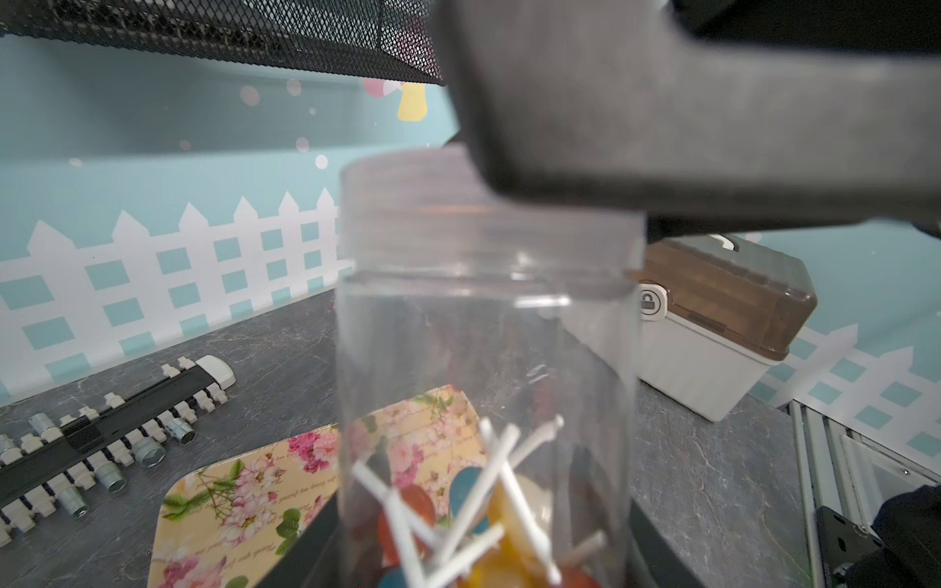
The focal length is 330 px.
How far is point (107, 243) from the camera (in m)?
0.38
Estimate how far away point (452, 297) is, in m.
0.05
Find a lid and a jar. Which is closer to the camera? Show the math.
Lid: pixel (740, 288), depth: about 41.7 cm
Jar: pixel (458, 350), depth: about 5.3 cm
Comparison: 5.3 < 41.7
Closer: jar
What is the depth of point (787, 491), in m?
0.42
